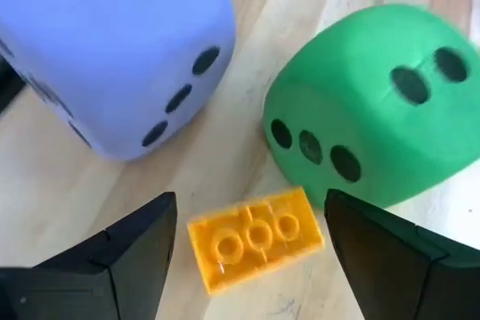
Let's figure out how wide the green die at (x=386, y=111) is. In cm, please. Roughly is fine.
7 cm
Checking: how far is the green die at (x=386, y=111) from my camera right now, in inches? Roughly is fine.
4 in
